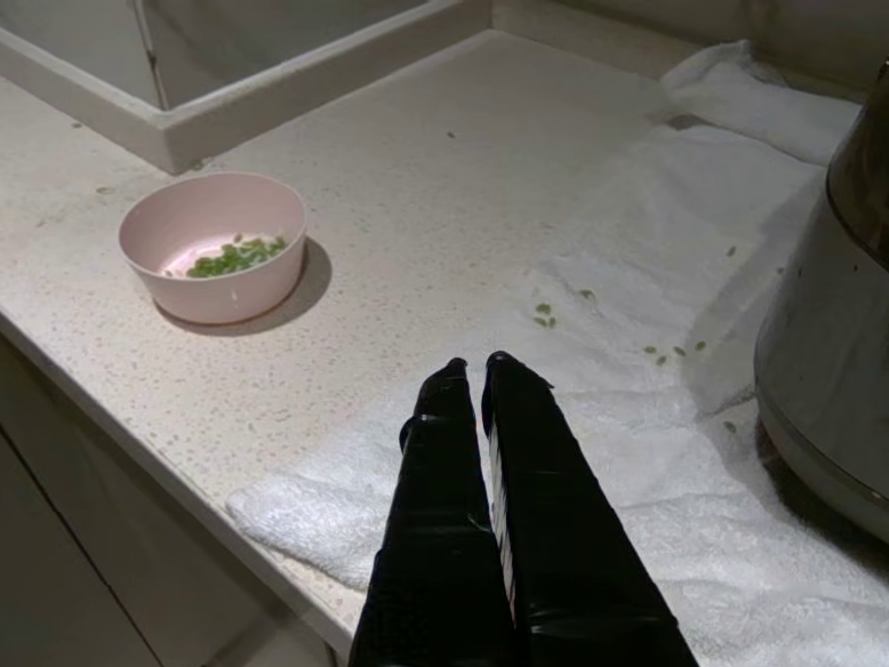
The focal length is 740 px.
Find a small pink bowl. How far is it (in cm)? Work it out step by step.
Position in the image: (226, 203)
Opposite edges: (121, 248), (304, 248)
Apparent span = 304 - 121 = 183 px
True span ~ 12.0 cm
Depth = focal length * true span / apparent span = 740 * 12.0 / 183 = 48.5 cm
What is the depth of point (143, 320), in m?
0.475
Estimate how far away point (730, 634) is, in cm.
31.4
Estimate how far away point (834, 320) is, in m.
0.277
